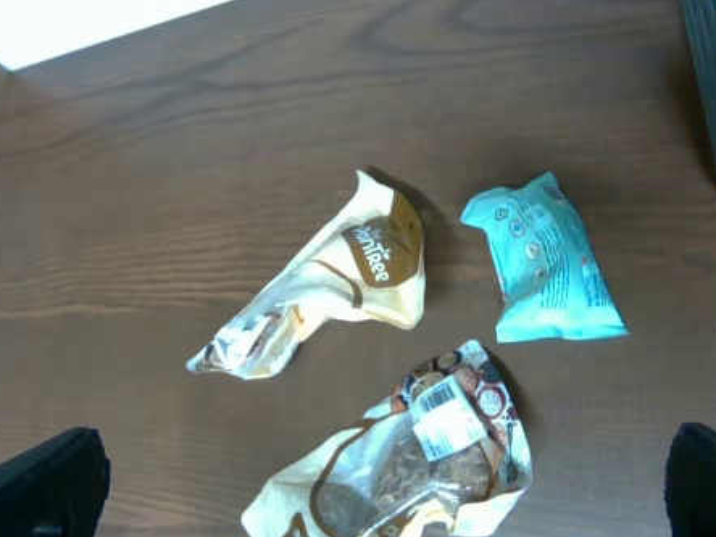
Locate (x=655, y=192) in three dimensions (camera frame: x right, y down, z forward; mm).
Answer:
(205, -52, 361)

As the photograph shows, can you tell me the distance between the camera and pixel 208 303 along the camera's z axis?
1.555 feet

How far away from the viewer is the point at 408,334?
396 millimetres

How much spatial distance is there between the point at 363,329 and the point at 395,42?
0.27 m

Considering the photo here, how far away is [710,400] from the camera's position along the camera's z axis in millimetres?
315

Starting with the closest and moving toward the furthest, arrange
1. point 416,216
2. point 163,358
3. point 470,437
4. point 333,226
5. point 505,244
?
point 470,437 → point 505,244 → point 416,216 → point 333,226 → point 163,358

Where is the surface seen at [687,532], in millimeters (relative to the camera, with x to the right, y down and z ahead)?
(54, 43, 85)

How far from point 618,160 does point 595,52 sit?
95 mm

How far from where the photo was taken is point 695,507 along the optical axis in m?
0.08

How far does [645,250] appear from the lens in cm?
35.3

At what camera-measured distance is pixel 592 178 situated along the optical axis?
0.38 metres

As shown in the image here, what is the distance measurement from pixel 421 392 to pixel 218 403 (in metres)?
0.18

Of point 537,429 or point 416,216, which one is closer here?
point 537,429

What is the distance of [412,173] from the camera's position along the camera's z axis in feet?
1.43

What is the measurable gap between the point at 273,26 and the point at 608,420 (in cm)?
47.9

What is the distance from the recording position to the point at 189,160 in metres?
0.54

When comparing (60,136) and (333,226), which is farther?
(60,136)

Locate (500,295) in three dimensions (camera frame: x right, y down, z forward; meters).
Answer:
(0.103, 0.020, 0.379)

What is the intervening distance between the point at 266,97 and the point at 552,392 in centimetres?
37.6

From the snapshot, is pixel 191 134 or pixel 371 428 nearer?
pixel 371 428

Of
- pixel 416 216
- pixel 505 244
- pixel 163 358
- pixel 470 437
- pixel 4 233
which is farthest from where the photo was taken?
pixel 4 233

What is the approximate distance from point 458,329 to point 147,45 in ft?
1.65

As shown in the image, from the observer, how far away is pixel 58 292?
0.55 m
